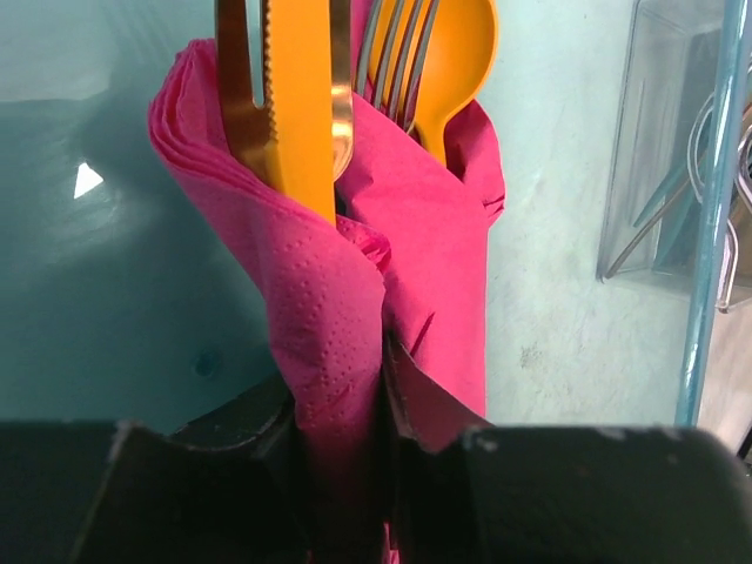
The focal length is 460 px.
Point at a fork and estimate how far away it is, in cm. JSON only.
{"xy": [403, 116], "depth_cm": 13.5}
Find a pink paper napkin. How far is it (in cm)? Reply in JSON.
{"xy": [401, 264], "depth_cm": 12.8}
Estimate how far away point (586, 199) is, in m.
0.25
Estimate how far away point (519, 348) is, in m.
0.23
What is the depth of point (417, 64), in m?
0.13
